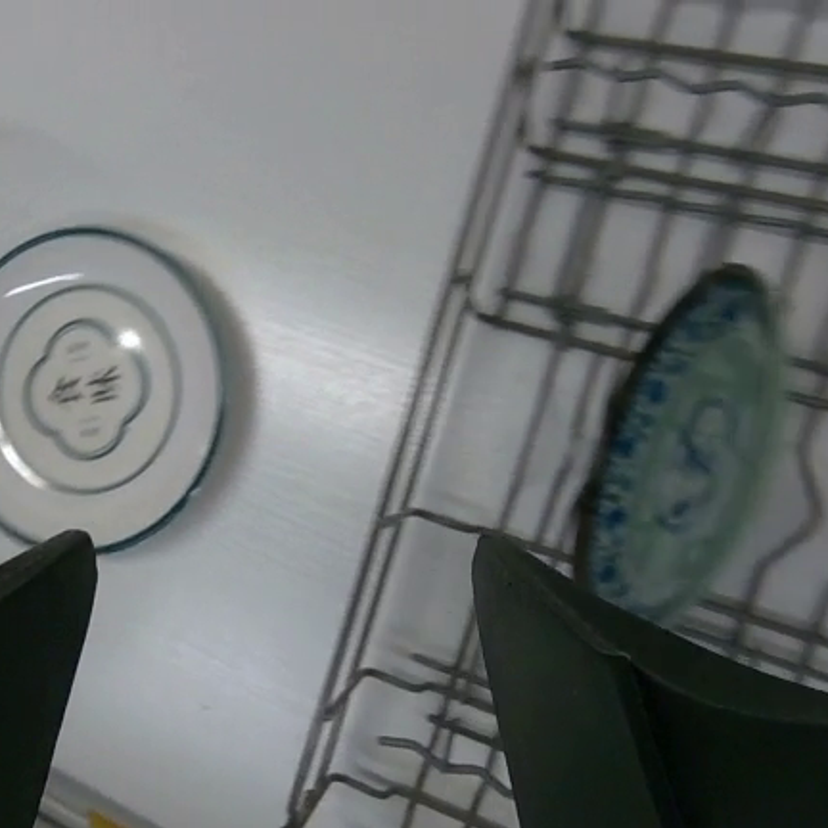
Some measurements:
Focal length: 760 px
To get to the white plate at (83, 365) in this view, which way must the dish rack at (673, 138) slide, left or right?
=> Left.
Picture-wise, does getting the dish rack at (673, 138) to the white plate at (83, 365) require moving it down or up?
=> Down.
